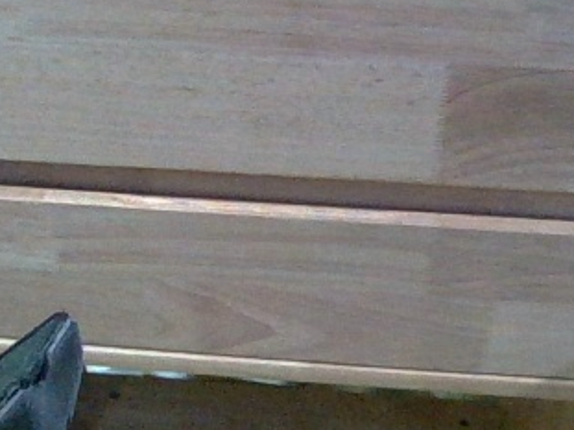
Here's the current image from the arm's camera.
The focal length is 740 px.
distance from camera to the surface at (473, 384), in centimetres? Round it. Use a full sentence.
The camera sees the surface at (473, 384) at a depth of 55 cm.
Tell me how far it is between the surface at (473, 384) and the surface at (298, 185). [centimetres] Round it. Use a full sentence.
The distance of the surface at (473, 384) from the surface at (298, 185) is about 21 cm.
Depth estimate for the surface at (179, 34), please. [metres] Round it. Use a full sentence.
The surface at (179, 34) is at a depth of 0.42 m.
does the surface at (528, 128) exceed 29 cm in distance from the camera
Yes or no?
Yes
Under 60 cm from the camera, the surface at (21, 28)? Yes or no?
Yes
